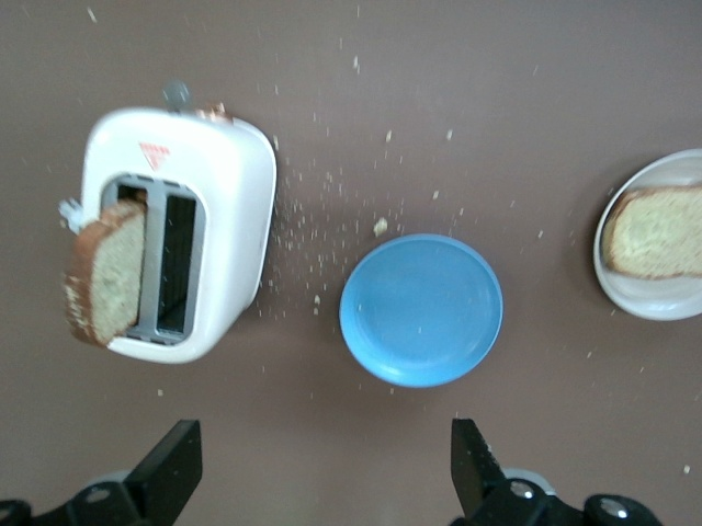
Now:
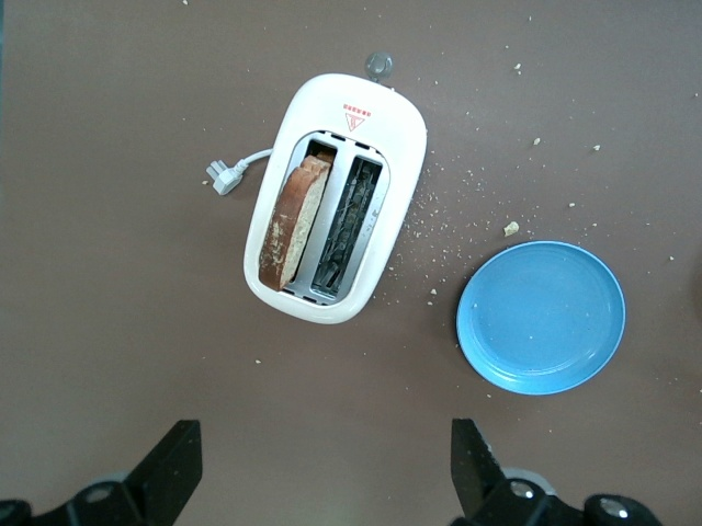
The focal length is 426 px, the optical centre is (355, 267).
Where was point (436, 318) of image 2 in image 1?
[325, 325]
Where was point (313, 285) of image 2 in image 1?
[158, 327]
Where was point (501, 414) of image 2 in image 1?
[407, 407]
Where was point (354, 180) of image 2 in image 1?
[176, 217]
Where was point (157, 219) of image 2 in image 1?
[22, 268]
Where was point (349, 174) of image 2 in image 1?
[166, 213]
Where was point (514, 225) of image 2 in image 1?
[383, 223]
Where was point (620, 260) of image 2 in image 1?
[492, 243]
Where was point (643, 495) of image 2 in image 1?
[551, 458]
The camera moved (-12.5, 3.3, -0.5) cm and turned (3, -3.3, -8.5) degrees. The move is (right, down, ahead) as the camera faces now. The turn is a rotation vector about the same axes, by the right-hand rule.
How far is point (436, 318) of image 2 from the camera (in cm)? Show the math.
Same point in image 1: (325, 325)
Lens distortion: small
With the camera's turn undone = (325, 325) rotated by (-3, 3.3, 8.5) degrees = (339, 344)
Parallax in x = 339 - 436 = -97 px
Pixels from centre = 339 - 355 = -16 px
Depth = (focal length · move right - pixels from centre · move ahead) / parallax = (426 · (-12.5) - (-16) · (-0.5)) / (-97) = (-5325 - 8) / (-97) = -5333 / (-97) = 55.0 cm
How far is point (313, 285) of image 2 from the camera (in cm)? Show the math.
Same point in image 1: (158, 327)
Lens distortion: small
With the camera's turn undone = (158, 327) rotated by (-3, 3.3, 8.5) degrees = (178, 320)
Parallax in x = 178 - 313 = -135 px
Pixels from centre = 178 - 355 = -177 px
Depth = (focal length · move right - pixels from centre · move ahead) / parallax = (426 · (-12.5) - (-177) · (-0.5)) / (-135) = (-5325 - 88.5) / (-135) = -5413.5 / (-135) = 40.1 cm
